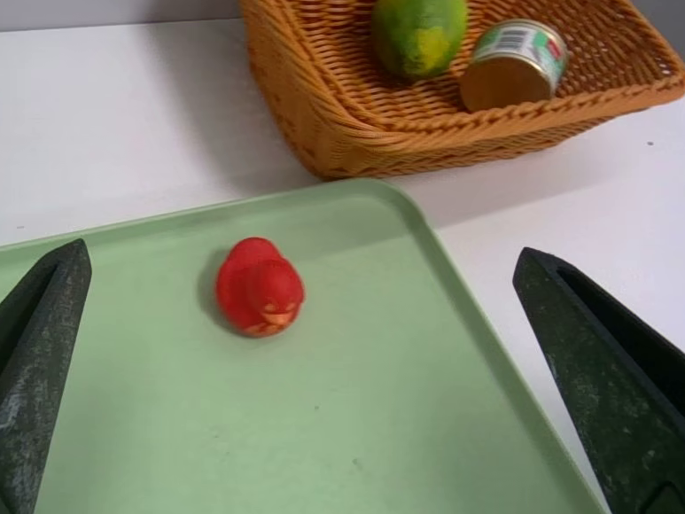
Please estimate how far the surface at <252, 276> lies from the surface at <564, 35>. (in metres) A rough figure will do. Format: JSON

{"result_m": 0.35}

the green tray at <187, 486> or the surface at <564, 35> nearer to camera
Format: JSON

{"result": "green tray at <187, 486>"}

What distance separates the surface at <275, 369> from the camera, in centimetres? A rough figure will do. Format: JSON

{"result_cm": 29}

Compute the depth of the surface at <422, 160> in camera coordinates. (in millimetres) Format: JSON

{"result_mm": 391}

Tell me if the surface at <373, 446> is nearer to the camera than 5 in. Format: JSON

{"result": false}

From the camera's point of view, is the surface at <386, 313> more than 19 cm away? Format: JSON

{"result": true}

